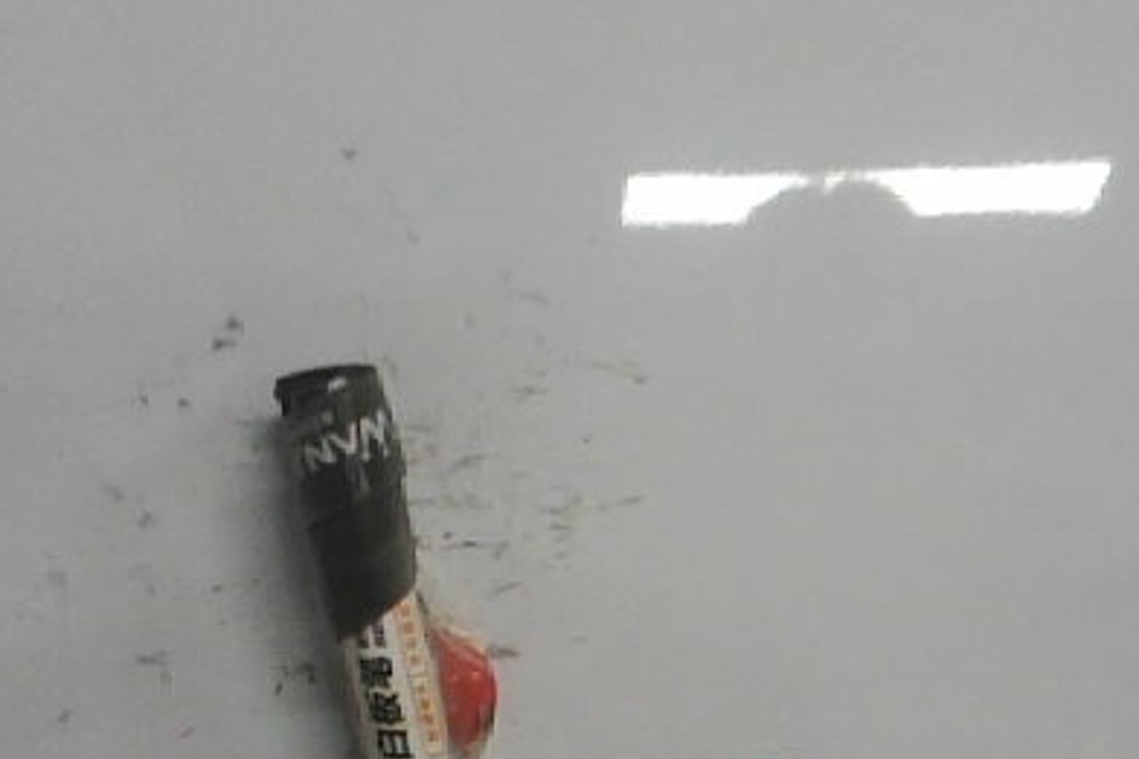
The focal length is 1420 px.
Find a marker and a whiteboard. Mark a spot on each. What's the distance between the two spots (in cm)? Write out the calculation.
Marker: at (341, 428), depth ≈ 25.7 cm
Whiteboard: at (937, 373), depth ≈ 30.0 cm
Gap across the image ≈ 11.5 cm
Depth gap = 30.0 - 25.7 = 4.3 cm
Total distance = sqrt(gap across the image^2 + depth gap^2) = sqrt(11.5^2 + 4.3^2) = 12.3 cm
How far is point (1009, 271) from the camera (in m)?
0.297
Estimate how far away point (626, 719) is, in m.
0.307
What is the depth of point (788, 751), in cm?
31.4
